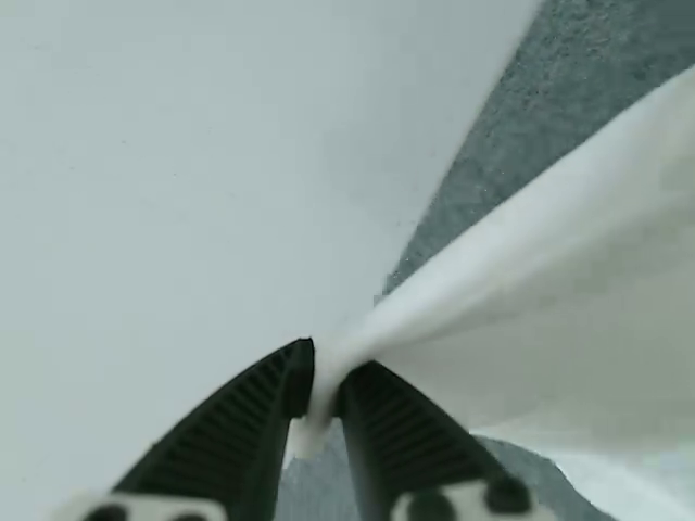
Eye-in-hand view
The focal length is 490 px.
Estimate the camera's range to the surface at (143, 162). Around 27.9 cm.
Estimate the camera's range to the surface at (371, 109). Around 31.1 cm.
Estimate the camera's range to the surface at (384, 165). Around 33.4 cm.
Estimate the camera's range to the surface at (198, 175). Around 29.3 cm.
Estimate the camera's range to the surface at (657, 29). Around 25.7 cm.
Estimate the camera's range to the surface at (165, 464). Around 8.3 cm.
